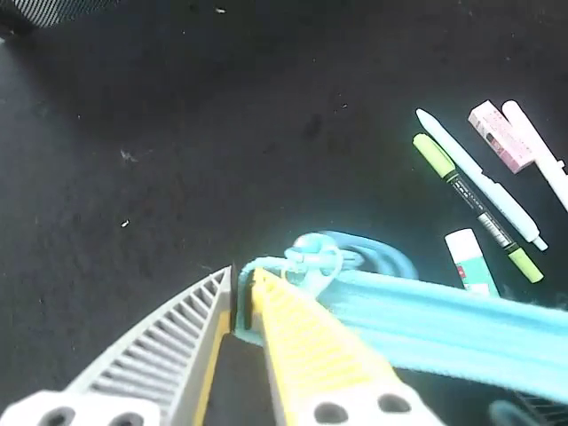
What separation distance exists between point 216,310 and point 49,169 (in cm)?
35.4

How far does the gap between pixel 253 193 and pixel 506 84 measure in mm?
220

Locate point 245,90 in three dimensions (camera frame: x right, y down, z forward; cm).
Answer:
(-2.7, -10.6, 36.7)

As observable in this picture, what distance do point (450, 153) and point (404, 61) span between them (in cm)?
9.0

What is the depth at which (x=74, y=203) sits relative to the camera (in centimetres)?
38.0

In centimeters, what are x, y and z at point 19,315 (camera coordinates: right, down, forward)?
(-23.2, 9.9, 36.9)

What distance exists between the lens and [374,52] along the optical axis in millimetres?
348

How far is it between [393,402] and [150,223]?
314 millimetres

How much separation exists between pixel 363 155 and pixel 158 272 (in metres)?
0.20

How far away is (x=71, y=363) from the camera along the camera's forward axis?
1.146 ft

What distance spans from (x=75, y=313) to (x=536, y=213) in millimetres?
382

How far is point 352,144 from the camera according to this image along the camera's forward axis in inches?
13.23

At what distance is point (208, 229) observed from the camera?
1.140ft

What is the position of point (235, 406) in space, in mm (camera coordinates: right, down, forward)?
(-30, 154, 315)

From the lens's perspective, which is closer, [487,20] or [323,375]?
[323,375]

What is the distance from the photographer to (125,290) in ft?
1.16

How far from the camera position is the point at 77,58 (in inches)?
16.27

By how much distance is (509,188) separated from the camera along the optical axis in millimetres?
303

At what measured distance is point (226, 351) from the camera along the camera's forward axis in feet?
1.06

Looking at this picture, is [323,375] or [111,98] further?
[111,98]

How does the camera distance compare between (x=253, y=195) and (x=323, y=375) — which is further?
(x=253, y=195)
